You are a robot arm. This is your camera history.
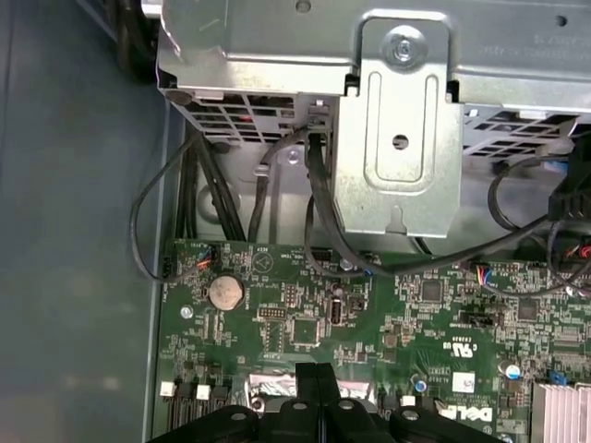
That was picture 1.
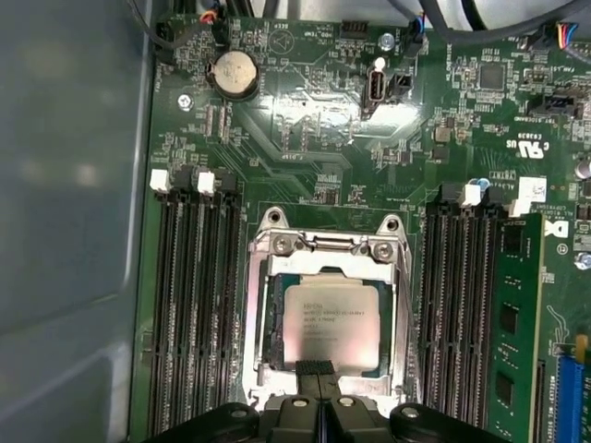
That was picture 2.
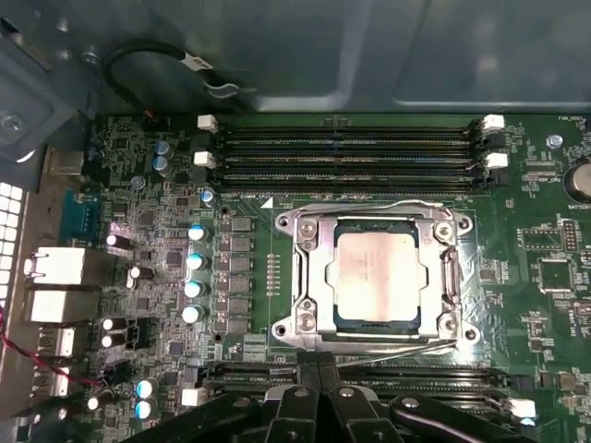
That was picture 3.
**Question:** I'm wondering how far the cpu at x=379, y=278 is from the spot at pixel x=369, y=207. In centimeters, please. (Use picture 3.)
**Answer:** Straight line: 3.7 cm.

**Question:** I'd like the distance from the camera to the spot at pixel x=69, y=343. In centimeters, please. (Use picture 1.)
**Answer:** 13.6 cm or so.

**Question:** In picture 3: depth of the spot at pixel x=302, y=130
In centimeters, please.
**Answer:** The depth is 20.1 cm.

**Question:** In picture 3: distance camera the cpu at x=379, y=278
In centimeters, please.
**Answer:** I'd say 18.0 cm.

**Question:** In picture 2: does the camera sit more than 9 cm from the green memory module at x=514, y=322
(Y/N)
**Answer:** Y

